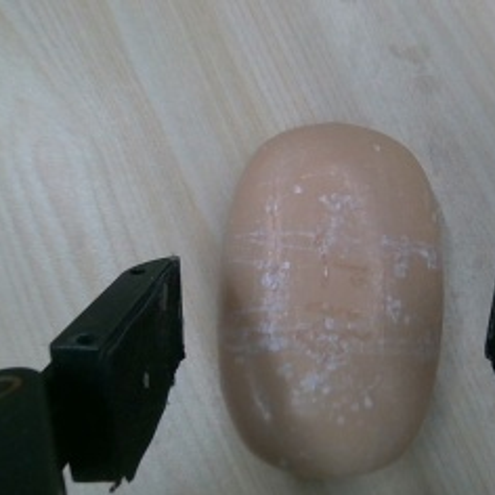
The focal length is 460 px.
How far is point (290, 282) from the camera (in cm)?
11.4
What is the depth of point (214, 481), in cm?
13.3
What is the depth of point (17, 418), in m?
0.06
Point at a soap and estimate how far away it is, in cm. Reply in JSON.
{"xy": [330, 328], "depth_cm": 11.2}
